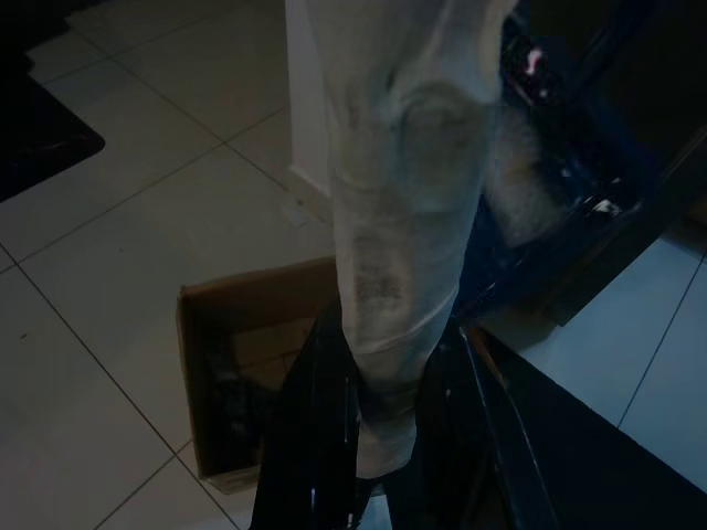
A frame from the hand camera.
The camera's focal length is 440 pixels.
**Question:** What's the spatial distance between point 229,474 and point 675,256, in cm?
**Answer:** Approx. 98.8 cm

**Question:** I'd like to know which is nearer the camera: point 641,361 or point 357,370.
**Answer:** Point 357,370

**Question:** How far away from the viewer does point 229,474 sit, in cm?
**Answer:** Approx. 53.0 cm

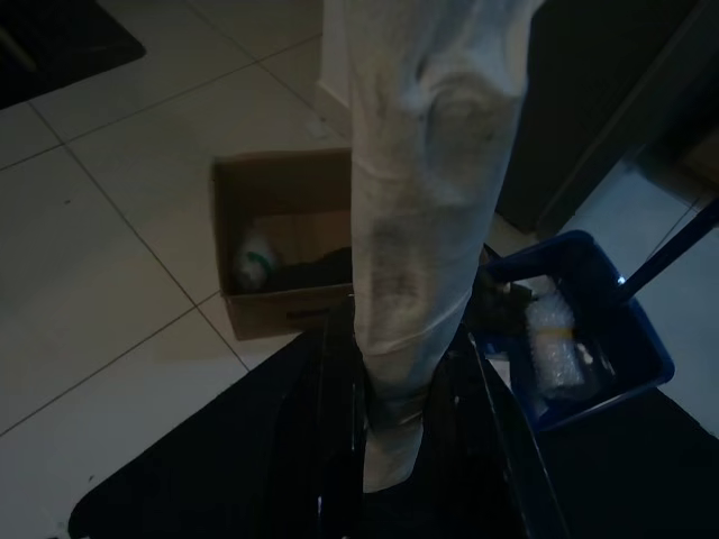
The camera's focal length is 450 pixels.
**Question:** What's the spatial distance between point 32,409 and point 184,343, in cm?
**Answer:** Approx. 24.9 cm

**Question:** I'd like to know which is nearer the camera: point 676,40 or point 126,328.
**Answer:** Point 676,40

**Question:** How far away from the viewer does point 21,193 sit, in cm?
**Answer:** Approx. 87.2 cm

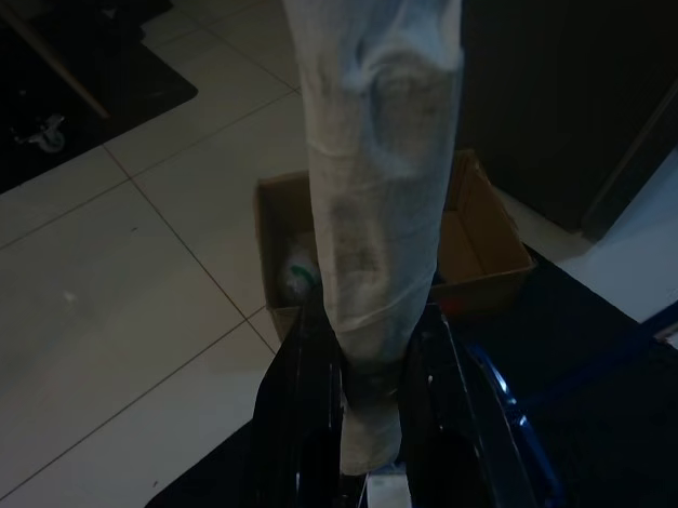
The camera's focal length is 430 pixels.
**Question:** What's the spatial distance between point 40,125 and point 0,363, in cm?
**Answer:** Approx. 58.6 cm

**Question:** I'd like to know which is nearer the camera: point 0,363 or point 270,406.
**Answer:** Point 270,406

**Question:** How far away from the viewer does point 40,125 sit, in cm?
**Answer:** Approx. 104.7 cm

